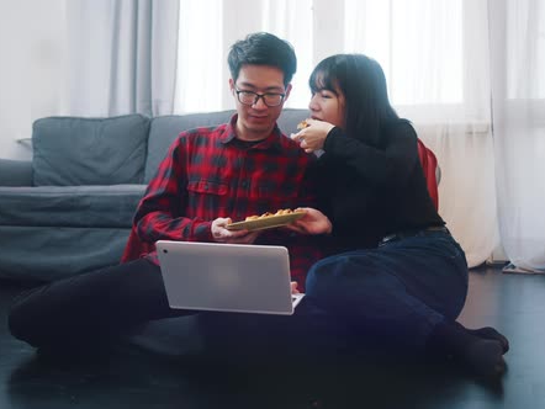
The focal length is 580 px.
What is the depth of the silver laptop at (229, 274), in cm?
108.4
